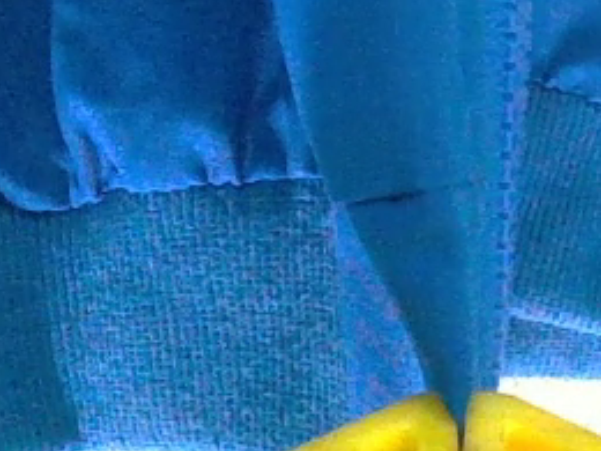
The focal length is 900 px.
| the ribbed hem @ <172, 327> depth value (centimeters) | 15 |
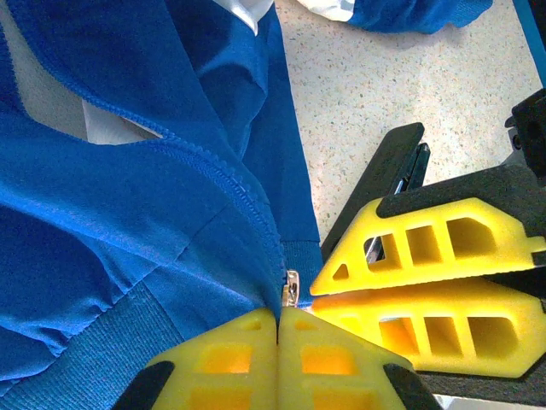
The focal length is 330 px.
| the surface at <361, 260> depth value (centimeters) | 10 |
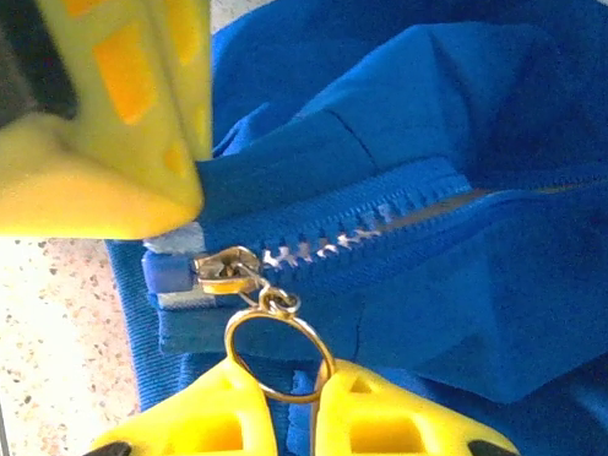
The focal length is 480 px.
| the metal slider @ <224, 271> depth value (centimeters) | 8 |
